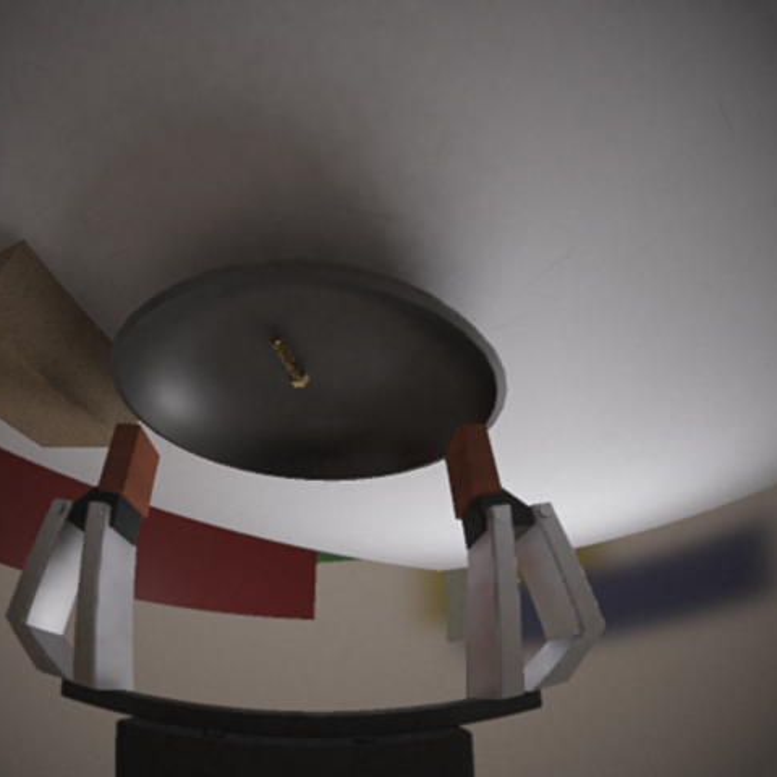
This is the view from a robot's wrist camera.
Does the bowl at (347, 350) lie closer than 6 centimeters to the tips of the claw?
a) Yes
b) No
Answer:
a
With 5 centimeters more along my pointing direction, would I still be short of the bolt?
a) Yes
b) No
Answer:
b
How far should you strafe to line up with the surface at (483, 97)?
a) right by 4.6 centimeters
b) left by 4.6 centimeters
Answer:
a
How far sideways must you move the gripper to be aligned with the box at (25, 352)?
a) right by 8.4 centimeters
b) left by 8.4 centimeters
Answer:
b
Operator question: is the surface at (586, 65) to the gripper's left in this view?
a) No
b) Yes
Answer:
a
Can you confirm the jaws are lined up with the surface at (564, 287) to within 4 centimeters?
a) Yes
b) No
Answer:
b
How far does the arm still need to advance before the fingertips are even with the surface at (483, 97)?
Answer:
1.9 centimeters.
The bolt, left or right of the fingertips, and how much?
Answer:
Left by 0.1 centimeters.
